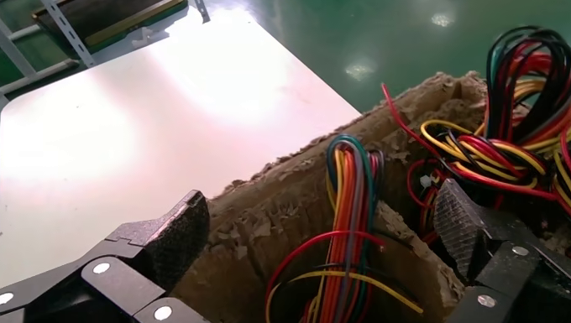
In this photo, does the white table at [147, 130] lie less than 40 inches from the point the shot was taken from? Yep.
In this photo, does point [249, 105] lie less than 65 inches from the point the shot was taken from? Yep.
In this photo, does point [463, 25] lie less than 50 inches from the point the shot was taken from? Nope.
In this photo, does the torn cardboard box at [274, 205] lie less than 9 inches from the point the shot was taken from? Yep.
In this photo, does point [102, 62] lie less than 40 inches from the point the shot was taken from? Nope.
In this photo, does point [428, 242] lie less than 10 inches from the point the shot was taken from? Yep.
